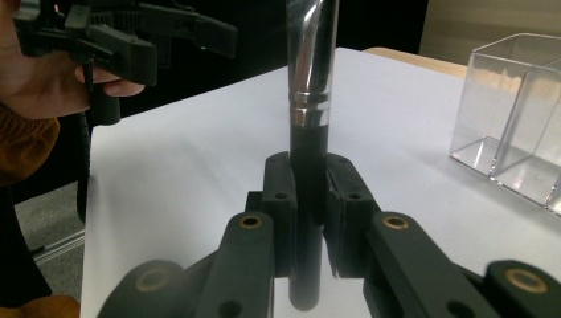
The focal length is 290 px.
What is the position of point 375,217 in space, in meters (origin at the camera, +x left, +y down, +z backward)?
(-0.023, 0.015, -0.070)

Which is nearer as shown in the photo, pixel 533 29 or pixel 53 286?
pixel 53 286

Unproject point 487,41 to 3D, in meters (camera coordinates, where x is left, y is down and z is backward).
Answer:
(-0.931, -0.522, -1.278)

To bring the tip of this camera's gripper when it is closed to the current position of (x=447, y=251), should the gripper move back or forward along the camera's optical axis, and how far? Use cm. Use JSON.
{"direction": "forward", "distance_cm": 8.6}

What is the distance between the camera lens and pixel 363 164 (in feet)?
0.94

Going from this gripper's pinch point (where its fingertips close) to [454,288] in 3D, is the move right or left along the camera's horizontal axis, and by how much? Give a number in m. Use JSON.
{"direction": "right", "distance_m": 0.021}

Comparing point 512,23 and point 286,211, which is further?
point 512,23

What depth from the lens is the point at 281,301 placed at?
188 mm

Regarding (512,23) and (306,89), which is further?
(512,23)

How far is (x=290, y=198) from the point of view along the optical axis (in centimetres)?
7.3

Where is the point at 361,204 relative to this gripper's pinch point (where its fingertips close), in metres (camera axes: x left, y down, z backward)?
(-0.012, 0.005, 0.039)

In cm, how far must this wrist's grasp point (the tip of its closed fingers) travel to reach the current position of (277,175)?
3.0

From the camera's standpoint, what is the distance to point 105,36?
0.15 metres

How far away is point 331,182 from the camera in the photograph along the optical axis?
0.278 feet

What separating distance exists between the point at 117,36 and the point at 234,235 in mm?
139

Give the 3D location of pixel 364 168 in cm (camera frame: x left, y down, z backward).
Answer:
(-8.3, 1.0, -28.2)

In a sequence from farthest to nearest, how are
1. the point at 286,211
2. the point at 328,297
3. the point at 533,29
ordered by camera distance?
the point at 533,29 → the point at 328,297 → the point at 286,211

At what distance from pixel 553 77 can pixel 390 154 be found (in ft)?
0.45

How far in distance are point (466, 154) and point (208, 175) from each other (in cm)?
25.2

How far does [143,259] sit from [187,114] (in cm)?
26.4

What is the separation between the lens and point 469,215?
219 mm

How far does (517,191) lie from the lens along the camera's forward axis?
0.23 m

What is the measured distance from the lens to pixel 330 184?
0.09m

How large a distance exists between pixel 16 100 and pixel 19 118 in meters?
0.03

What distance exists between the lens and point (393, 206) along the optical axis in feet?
0.78

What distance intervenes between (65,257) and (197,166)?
1.18 m

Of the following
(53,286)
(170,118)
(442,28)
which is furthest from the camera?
(442,28)
